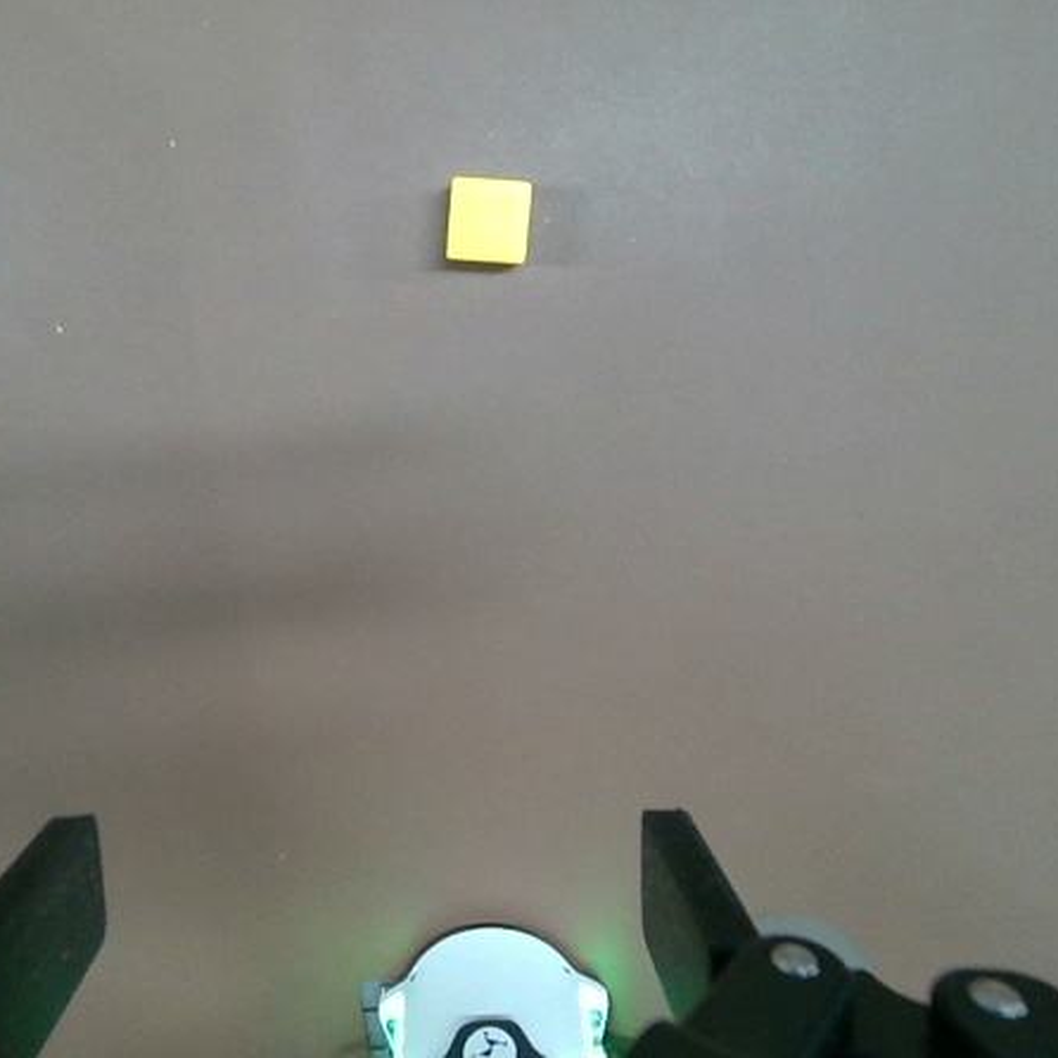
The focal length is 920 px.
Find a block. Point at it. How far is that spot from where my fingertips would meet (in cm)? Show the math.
Where the fingertips would meet: pixel (372, 826), depth ≈ 16.4 cm
Block: pixel (492, 221), depth ≈ 59.3 cm
Forward = object depth − fingertip depth = 59.3 − 16.4 = 42.9 cm
Right of the fingertips ≈ 4.9 cm
Down from the fingertips ≈ -23.5 cm
Total distance = √(forward² + right² + down²) = √(42.9² + 4.9² + (-23.5)²) = 49.2 cm
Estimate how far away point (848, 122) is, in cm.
59.2
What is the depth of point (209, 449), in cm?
66.2
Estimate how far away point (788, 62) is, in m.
0.58
